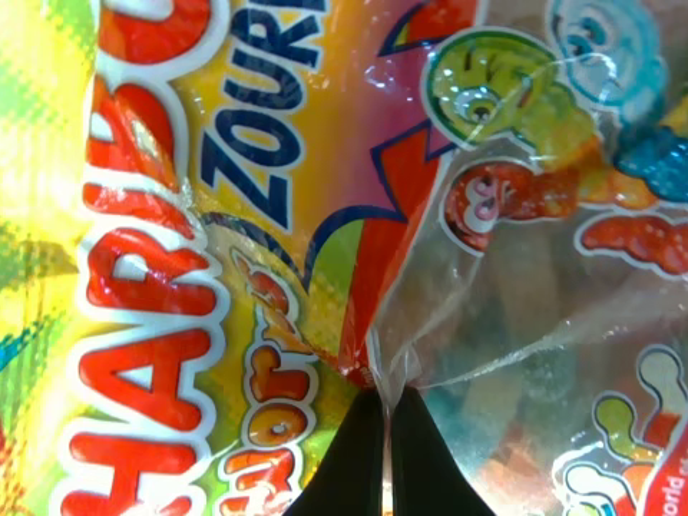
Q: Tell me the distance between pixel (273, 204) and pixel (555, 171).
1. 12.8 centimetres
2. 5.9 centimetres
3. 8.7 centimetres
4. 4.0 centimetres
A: 2
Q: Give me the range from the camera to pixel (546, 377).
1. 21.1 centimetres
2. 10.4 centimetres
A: 2
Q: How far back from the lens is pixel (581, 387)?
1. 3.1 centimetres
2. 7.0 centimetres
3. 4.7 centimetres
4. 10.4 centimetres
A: 4
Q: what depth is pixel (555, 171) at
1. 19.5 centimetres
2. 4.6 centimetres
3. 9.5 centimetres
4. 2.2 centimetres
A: 3
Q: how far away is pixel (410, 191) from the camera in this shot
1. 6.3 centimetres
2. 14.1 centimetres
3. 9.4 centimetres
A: 3
